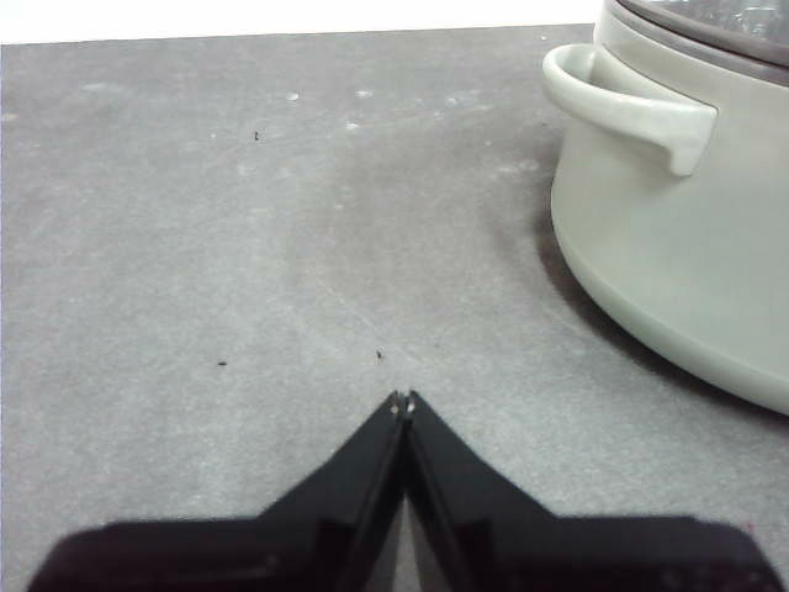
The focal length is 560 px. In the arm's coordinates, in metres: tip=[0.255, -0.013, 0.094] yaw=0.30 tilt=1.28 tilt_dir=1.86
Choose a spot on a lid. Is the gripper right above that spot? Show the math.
Lid: at (752, 40)
Going straight down, the gripper lands at: (402, 586)
Offset right in the image ≈ 0.108 m
Offset up in the image ≈ 0.094 m
Image right, in the arm's axes = (cos(yaw), sin(yaw)) = (cos(0.30), sin(0.30)) = (0.955, 0.296)
Image up, in the arm's axes = (-sin(yaw), cos(yaw)) = (-0.296, 0.955)
Move = offset right · image right + offset up · image up = 0.108 · (0.955, 0.296) + 0.094 · (-0.296, 0.955) = (0.075, 0.122) m
Target = tip + move = (0.255, -0.013) + (0.075, 0.122) = (0.330, 0.109) m
Distance to move = √(0.075² + 0.122²) = 0.143 m
Lined up (within 0.02 m)? 0.143 ≥ 0.02, so no
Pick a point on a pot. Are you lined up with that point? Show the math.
Pot: at (670, 194)
Going straight down, the gripper lands at: (402, 586)
Offset right in the image ≈ 0.098 m
Offset up in the image ≈ 0.097 m
Image right, in the arm's axes = (cos(yaw), sin(yaw)) = (cos(0.30), sin(0.30)) = (0.955, 0.296)
Image up, in the arm's axes = (-sin(yaw), cos(yaw)) = (-0.296, 0.955)
Move = offset right · image right + offset up · image up = 0.098 · (0.955, 0.296) + 0.097 · (-0.296, 0.955) = (0.065, 0.122) m
Target = tip + move = (0.255, -0.013) + (0.065, 0.122) = (0.320, 0.109) m
Distance to move = √(0.065² + 0.122²) = 0.138 m
Lined up (within 0.02 m)? 0.138 ≥ 0.02, so no
